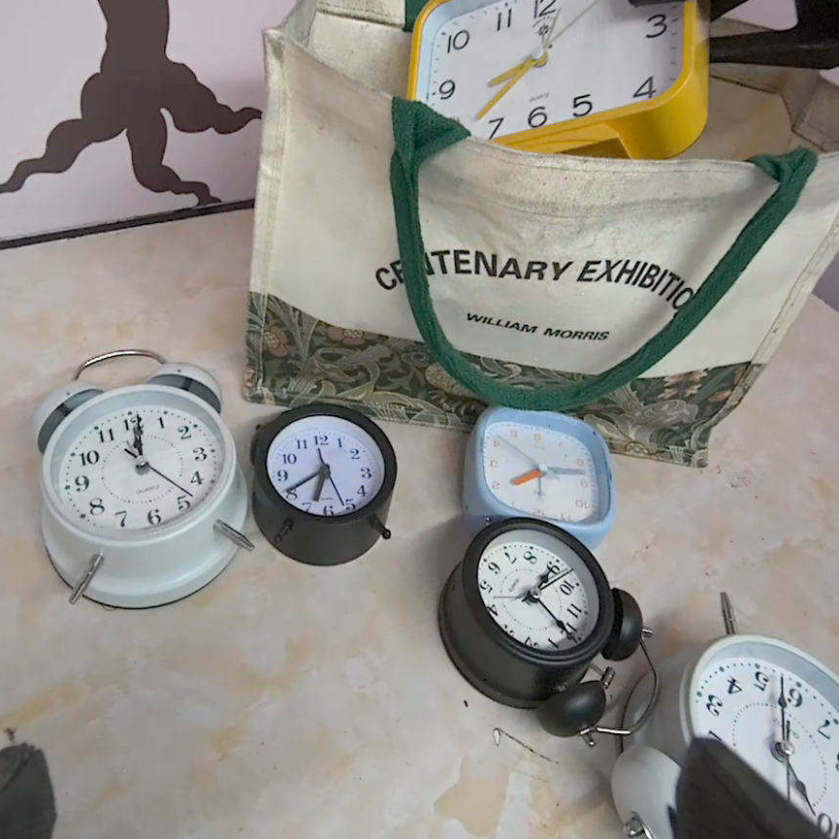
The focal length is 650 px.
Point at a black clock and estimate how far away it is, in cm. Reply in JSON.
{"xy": [321, 457], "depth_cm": 39.7}
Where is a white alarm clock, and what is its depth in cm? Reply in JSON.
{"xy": [141, 469], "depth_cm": 35.9}
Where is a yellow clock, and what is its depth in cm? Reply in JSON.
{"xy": [561, 69], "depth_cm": 32.0}
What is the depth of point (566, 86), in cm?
31.5
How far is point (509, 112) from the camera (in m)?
0.330
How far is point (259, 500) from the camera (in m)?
0.379
